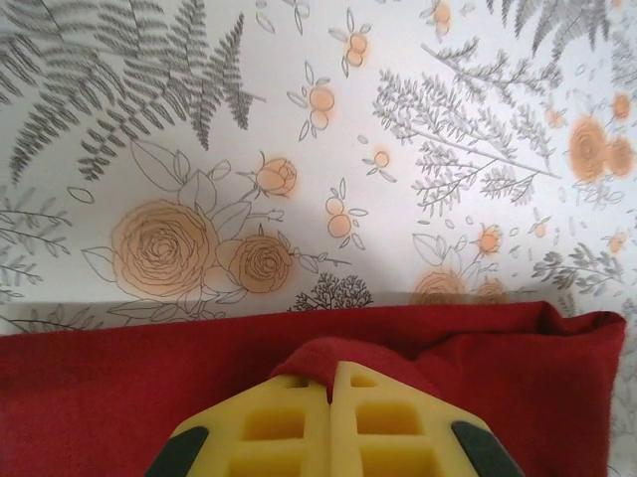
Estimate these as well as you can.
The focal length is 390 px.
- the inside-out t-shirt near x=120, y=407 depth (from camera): 14.1 cm.
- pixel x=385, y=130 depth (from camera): 20.1 cm.
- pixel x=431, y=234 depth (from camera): 21.5 cm.
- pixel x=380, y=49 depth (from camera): 19.8 cm.
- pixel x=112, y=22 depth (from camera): 14.6 cm.
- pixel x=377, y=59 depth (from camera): 19.8 cm.
